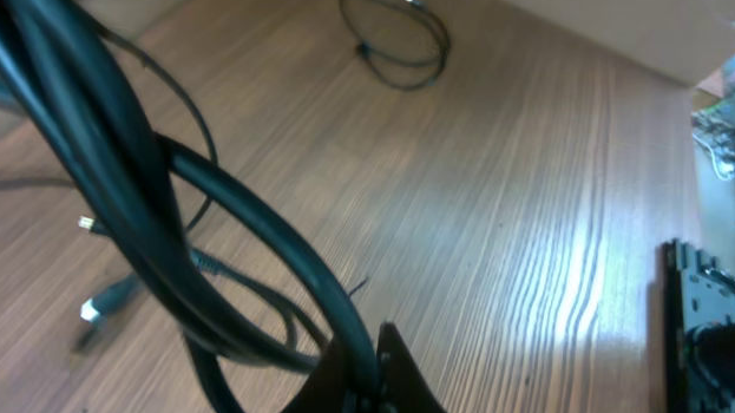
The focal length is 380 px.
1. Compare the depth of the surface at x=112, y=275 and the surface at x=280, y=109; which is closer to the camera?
surface at x=112, y=275
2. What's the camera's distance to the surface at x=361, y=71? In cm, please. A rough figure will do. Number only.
54
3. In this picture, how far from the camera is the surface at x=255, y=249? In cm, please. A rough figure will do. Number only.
38
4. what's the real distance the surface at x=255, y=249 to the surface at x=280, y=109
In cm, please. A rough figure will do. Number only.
19
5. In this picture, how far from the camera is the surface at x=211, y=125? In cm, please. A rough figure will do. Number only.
45
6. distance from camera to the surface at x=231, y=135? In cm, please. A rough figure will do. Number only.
45
